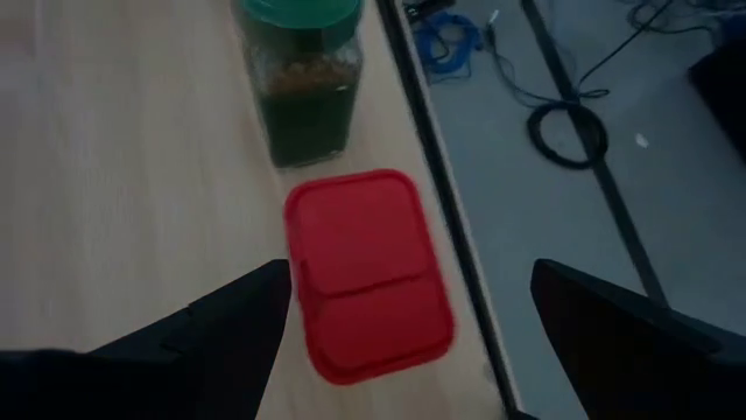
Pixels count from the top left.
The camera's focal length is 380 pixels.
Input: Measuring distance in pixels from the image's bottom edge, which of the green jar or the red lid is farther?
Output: the green jar
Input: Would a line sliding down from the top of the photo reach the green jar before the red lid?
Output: yes
